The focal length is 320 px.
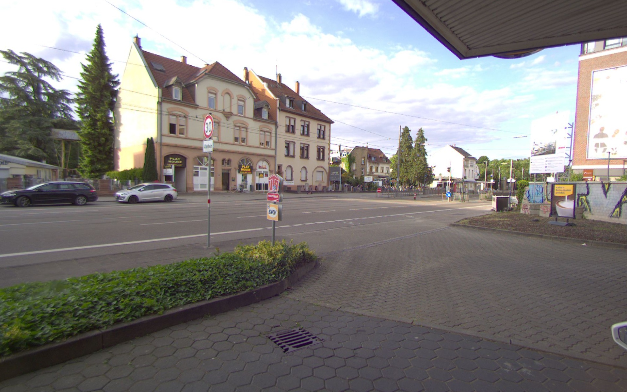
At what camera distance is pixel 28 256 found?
7.10 m

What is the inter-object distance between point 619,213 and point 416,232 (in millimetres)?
9894

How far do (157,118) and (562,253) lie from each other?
34228 mm

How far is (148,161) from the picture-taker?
31595 mm

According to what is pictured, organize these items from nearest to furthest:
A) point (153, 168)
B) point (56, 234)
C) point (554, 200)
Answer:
point (56, 234) → point (554, 200) → point (153, 168)

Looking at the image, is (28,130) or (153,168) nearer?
(153,168)

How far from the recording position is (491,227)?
38.4 feet

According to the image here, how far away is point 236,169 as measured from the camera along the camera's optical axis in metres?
40.2

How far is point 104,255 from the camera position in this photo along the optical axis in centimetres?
705

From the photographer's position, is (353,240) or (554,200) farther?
(554,200)

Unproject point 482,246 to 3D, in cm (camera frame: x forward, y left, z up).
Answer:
(867, -449, -125)

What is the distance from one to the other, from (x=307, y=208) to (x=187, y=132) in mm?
21509

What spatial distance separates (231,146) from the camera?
39.2 metres

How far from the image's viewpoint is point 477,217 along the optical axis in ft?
47.0

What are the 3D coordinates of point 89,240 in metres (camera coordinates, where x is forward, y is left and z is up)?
(8.87, 6.23, -1.13)

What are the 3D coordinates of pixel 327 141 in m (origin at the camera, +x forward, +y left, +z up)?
(53.52, -1.93, 9.12)

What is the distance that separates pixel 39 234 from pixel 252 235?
6.13m

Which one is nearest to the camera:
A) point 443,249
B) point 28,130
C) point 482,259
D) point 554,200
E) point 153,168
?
point 482,259

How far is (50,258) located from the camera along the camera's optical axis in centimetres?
711

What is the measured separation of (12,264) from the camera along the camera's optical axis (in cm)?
608

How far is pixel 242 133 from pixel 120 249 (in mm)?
34134

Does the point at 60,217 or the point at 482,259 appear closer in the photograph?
the point at 482,259

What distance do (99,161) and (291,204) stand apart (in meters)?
30.6
